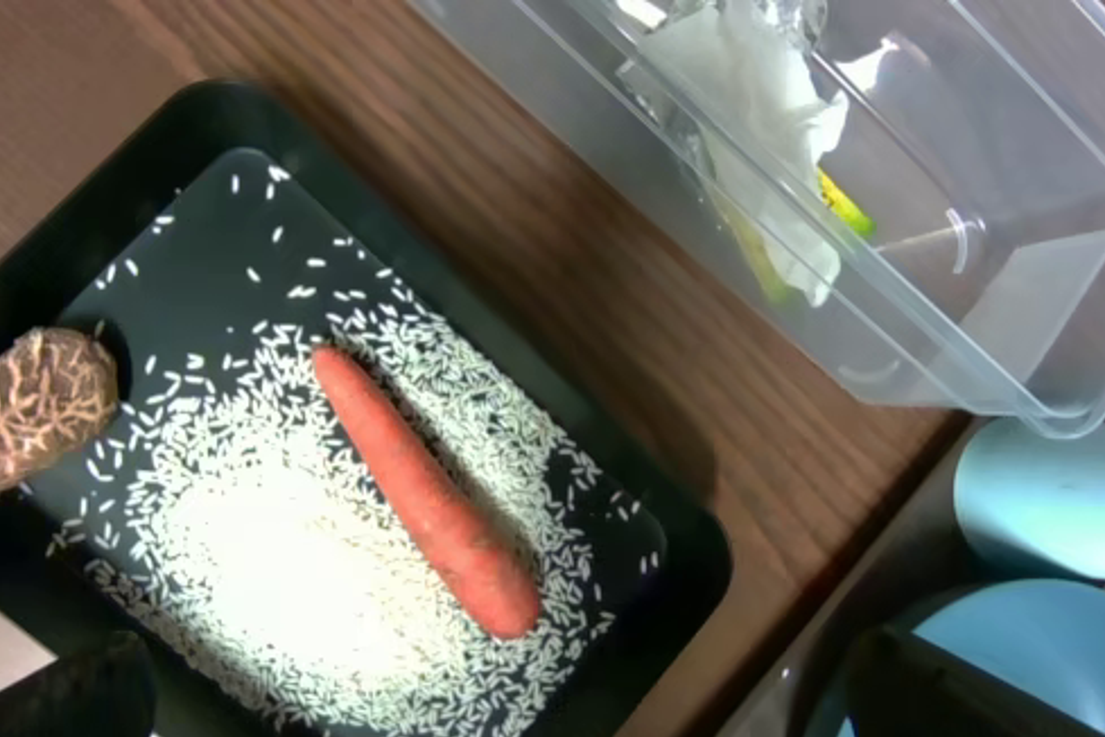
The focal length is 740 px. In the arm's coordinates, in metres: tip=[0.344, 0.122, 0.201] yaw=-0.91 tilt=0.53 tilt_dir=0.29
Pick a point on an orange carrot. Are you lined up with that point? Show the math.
Orange carrot: at (464, 545)
Where the gripper would land: (393, 513)
Gap right in the picture ≈ 0.026 m
Gap up in the picture ≈ -0.011 m
Picture right, in the arm's axes = (cos(yaw), sin(yaw)) = (cos(-0.91), sin(-0.91)) = (0.614, -0.790)
Picture up, in the arm's axes = (-sin(yaw), cos(yaw)) = (0.790, 0.614)
Move = gap right × picture right + gap up × picture up = 0.026 × (0.614, -0.790) + (-0.011) × (0.790, 0.614) = (0.007, -0.027) m
New position = tip + move = (0.344, 0.122) + (0.007, -0.027) = (0.351, 0.095) m
Length of the move = √(0.007² + (-0.027)²) = 0.028 m
Lined up (within 0.02 m)? 0.028 ≥ 0.02, so no
